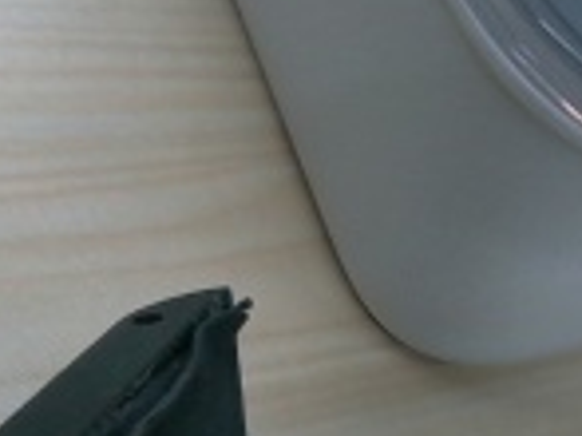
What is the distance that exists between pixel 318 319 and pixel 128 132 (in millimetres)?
56

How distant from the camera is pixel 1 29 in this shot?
0.662ft

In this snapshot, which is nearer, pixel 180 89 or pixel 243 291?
pixel 243 291

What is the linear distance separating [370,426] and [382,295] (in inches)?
1.03

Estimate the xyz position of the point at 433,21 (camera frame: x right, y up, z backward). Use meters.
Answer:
(0.023, 0.032, -0.140)

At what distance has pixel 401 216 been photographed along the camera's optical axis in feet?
0.527

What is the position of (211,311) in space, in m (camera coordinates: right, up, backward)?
(-0.008, -0.010, -0.093)

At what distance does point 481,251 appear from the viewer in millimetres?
148

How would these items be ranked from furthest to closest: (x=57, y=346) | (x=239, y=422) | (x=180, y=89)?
(x=180, y=89) > (x=57, y=346) > (x=239, y=422)

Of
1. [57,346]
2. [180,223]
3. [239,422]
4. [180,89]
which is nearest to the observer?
[239,422]

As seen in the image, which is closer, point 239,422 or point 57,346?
point 239,422

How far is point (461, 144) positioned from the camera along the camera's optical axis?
0.139m

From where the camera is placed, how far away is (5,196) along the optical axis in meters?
0.179

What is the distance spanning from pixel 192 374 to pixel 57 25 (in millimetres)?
140

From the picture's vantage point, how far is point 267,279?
0.604 feet

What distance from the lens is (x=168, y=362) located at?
85 millimetres

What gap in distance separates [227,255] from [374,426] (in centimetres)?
4.6

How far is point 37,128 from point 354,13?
6.9 centimetres

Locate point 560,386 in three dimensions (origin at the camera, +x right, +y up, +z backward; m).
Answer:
(0.061, -0.039, -0.188)

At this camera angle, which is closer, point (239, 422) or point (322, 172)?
point (239, 422)

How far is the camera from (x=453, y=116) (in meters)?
0.140

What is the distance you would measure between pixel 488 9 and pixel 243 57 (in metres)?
0.098

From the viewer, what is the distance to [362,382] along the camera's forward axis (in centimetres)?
17.6
